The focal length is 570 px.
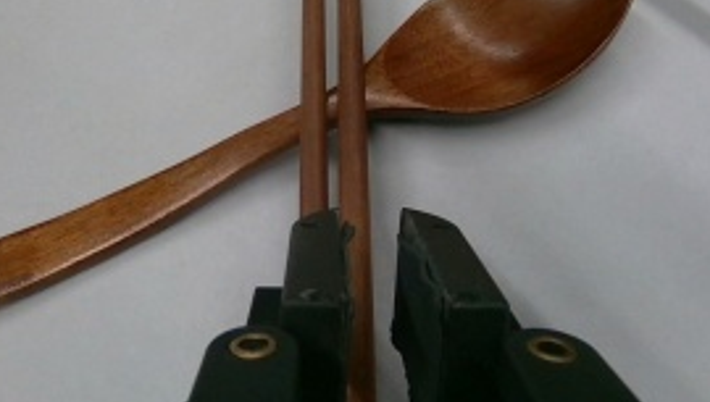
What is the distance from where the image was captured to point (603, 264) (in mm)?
133

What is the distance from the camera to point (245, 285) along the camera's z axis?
0.435ft

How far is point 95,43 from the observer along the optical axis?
16.8 centimetres

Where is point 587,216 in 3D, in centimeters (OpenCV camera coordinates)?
(5.4, 0.4, 13.8)

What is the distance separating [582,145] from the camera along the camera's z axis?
146mm

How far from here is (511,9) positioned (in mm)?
148

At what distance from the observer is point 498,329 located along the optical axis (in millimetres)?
71

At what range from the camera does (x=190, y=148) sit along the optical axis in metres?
0.150

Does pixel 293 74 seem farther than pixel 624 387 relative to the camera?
Yes

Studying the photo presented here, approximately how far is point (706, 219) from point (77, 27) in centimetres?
17.9

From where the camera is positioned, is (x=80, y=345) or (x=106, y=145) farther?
(x=106, y=145)

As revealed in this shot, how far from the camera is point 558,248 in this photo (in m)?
0.135

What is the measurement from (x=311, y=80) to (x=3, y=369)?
97 millimetres

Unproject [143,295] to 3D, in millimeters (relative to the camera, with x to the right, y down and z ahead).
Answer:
(-51, 23, 132)

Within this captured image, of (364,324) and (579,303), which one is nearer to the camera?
(364,324)

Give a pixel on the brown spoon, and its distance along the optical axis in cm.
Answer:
(253, 148), 13.8 cm

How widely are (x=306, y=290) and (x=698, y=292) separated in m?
0.098

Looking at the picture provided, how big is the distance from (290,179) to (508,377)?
3.52 inches
